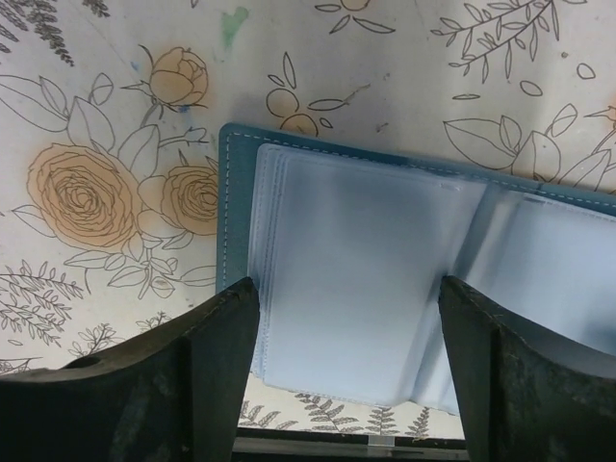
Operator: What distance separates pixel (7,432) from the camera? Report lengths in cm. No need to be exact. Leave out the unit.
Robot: 5
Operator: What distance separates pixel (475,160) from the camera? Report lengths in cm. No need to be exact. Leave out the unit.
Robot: 13
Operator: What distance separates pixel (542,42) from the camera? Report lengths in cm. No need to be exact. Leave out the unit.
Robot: 11
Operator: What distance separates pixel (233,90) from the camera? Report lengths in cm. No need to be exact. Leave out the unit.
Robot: 13
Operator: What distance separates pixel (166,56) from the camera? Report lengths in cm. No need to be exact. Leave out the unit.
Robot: 13
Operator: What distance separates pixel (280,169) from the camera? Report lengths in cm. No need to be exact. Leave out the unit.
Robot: 13
